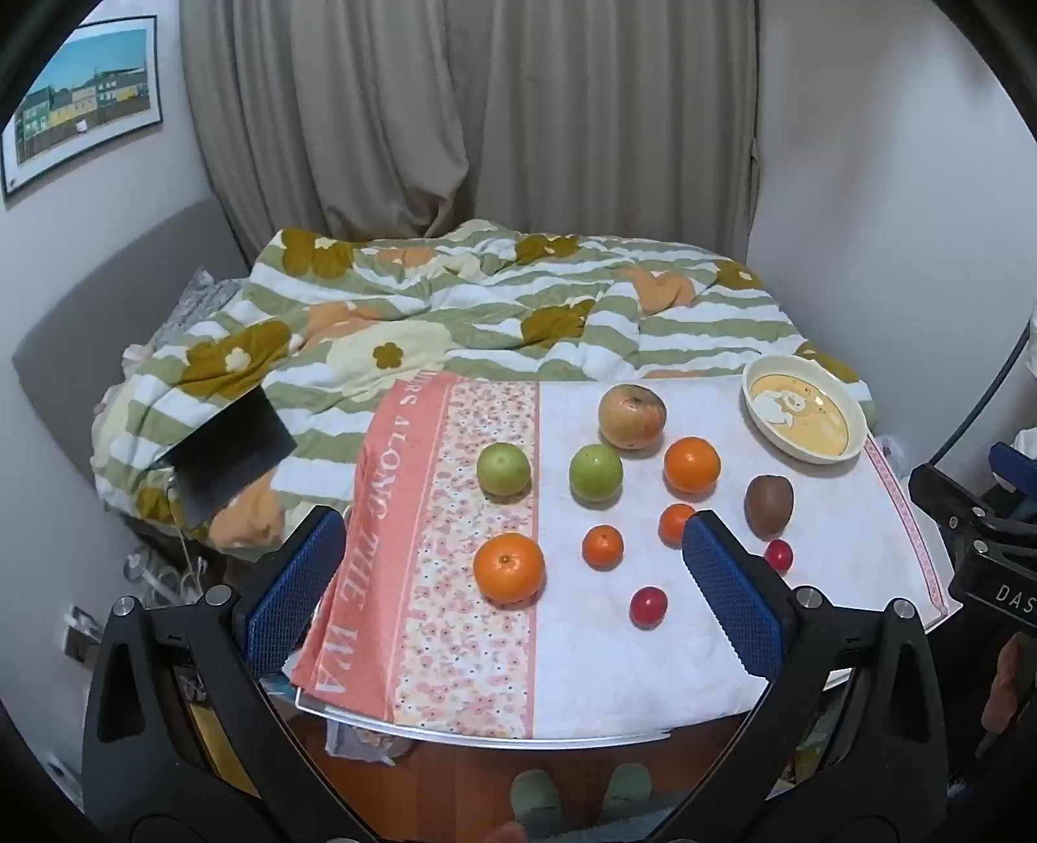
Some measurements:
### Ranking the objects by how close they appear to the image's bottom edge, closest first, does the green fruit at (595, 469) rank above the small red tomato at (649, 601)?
no

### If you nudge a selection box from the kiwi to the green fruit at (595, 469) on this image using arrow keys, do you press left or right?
left

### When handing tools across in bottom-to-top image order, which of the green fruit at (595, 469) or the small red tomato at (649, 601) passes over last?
the green fruit

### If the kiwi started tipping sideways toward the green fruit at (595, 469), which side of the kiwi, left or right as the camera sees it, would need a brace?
left

